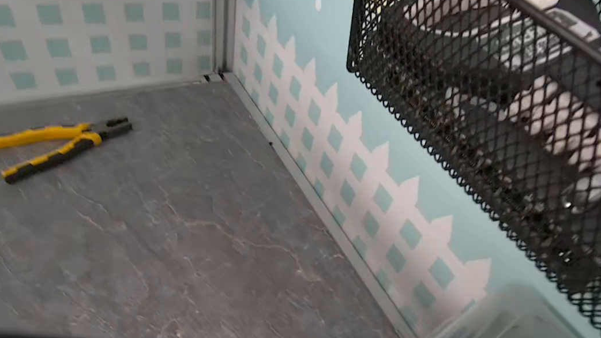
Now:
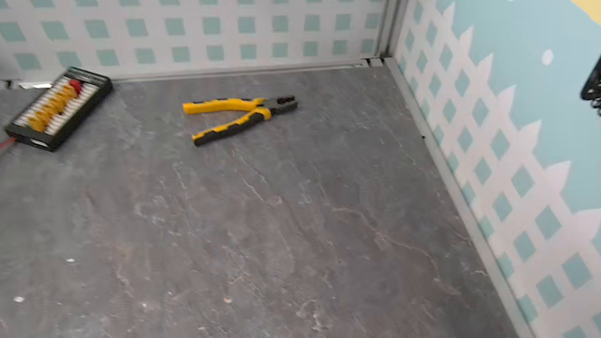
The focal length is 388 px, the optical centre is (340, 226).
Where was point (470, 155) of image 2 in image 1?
[314, 152]
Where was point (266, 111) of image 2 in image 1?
[95, 135]
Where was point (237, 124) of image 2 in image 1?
[60, 154]
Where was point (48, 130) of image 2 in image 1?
out of view
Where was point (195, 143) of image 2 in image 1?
[7, 181]
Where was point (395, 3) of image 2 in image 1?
[223, 19]
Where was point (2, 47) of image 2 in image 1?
out of view
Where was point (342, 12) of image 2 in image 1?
[170, 31]
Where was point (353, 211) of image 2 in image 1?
[206, 223]
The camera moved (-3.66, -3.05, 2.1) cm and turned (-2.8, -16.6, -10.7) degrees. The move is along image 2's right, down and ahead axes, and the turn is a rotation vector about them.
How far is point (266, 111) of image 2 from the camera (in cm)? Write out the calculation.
Match in image 1: (95, 135)
Lens distortion: small, but non-square pixels can throw off triangulation
Depth ≈ 60.6 cm
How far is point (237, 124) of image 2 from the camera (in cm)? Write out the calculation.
Match in image 1: (60, 154)
Lens distortion: small, but non-square pixels can throw off triangulation
Depth ≈ 58.2 cm
